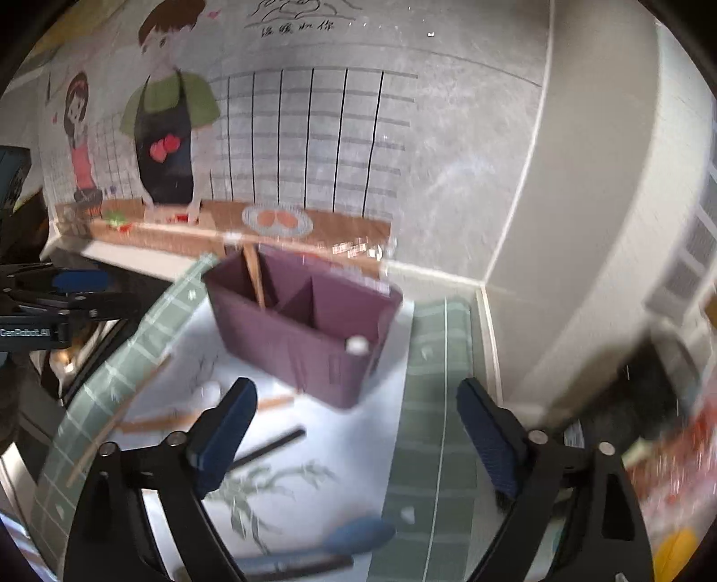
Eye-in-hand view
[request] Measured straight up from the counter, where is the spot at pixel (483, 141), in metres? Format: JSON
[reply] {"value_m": 0.247}
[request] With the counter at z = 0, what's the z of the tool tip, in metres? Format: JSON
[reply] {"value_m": 0.153}
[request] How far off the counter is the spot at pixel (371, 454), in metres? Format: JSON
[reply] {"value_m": 0.000}
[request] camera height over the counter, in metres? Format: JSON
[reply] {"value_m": 0.267}
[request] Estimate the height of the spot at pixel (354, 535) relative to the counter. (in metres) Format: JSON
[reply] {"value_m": 0.000}
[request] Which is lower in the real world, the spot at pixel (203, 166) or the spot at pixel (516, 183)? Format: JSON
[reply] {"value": "spot at pixel (203, 166)"}
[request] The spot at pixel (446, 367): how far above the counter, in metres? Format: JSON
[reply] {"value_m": 0.017}
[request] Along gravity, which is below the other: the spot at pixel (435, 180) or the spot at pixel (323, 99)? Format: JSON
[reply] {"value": "spot at pixel (435, 180)"}
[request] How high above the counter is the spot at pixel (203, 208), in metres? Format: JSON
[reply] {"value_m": 0.095}
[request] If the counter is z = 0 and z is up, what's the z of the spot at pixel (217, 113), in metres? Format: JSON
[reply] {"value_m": 0.253}
